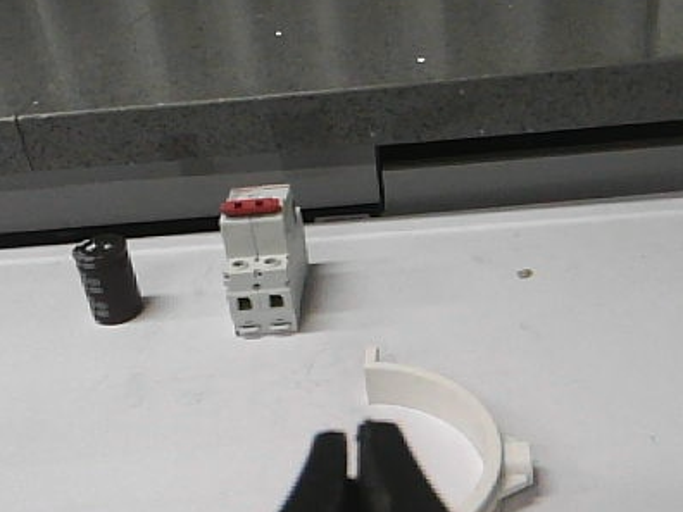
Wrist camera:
- Give me the depth of the point at (676, 121). (in centimeters)
- Approximately 53.9 cm.
- 63 cm: is the point at (621, 299) farther than that from the camera? Yes or no?
- No.
- For the log: distance between the point at (671, 421) and the point at (438, 428)? (in centimeters)
- My estimate is 10.1 cm.
